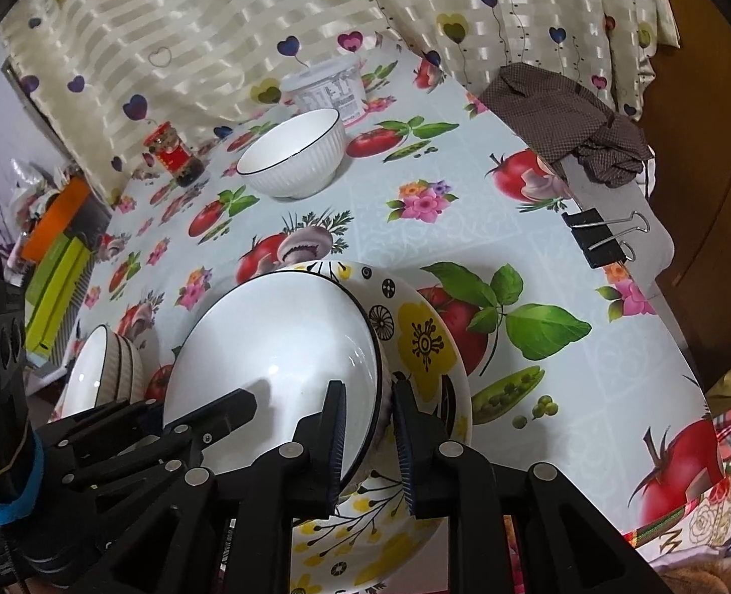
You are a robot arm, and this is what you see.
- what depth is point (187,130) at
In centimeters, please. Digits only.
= 55.8
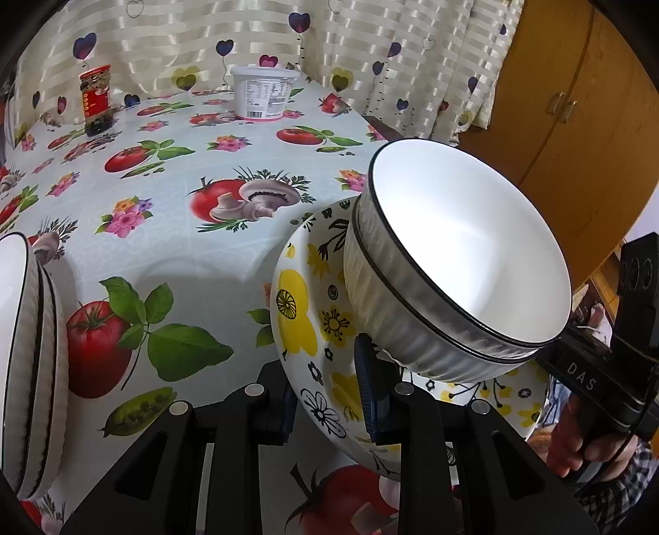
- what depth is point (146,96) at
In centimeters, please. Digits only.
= 36.8
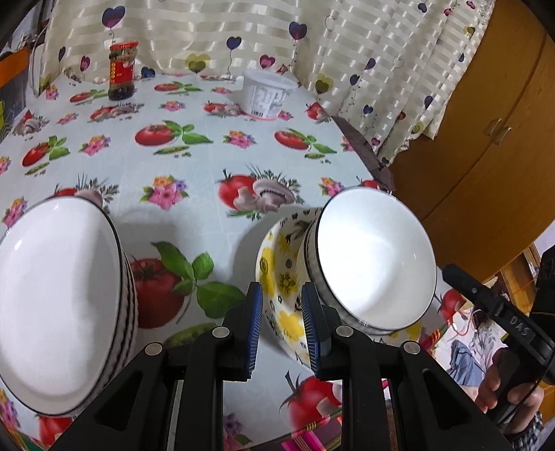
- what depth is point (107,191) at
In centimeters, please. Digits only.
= 21.0
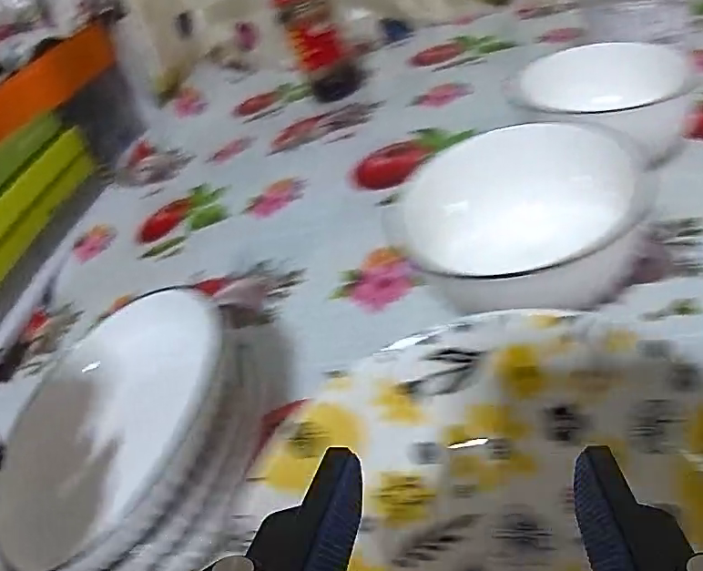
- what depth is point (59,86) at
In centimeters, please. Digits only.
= 69.1
